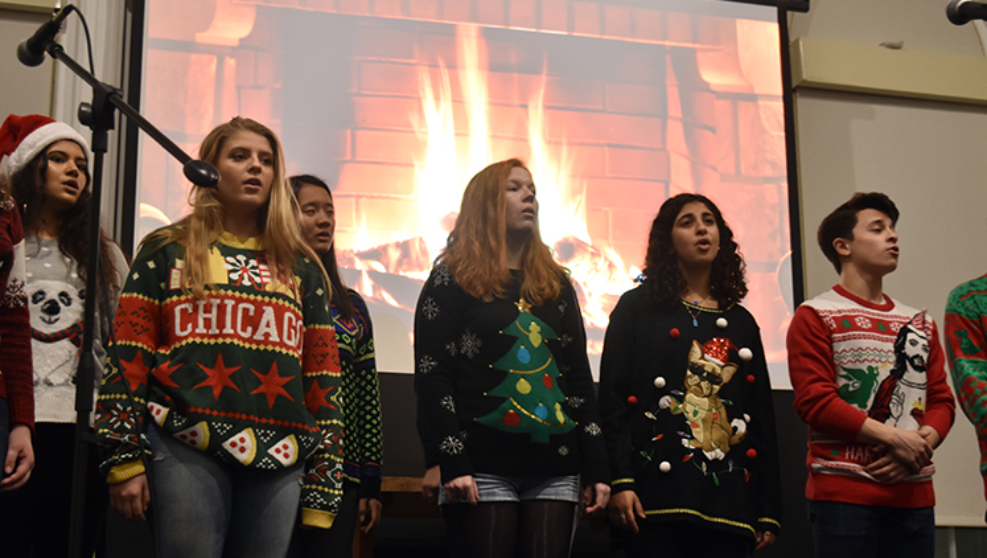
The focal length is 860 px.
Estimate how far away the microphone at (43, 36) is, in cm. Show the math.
Edge pixels: (68, 5), (31, 67)
Real size across the view ≈ 14.0 cm
Size in pixels = √((68 − 31)² + (67 − 5)²) = 72 px
Distance = focal length × real size ÷ size in pixels = 860 × 14.0 ÷ 72 = 167.2 cm
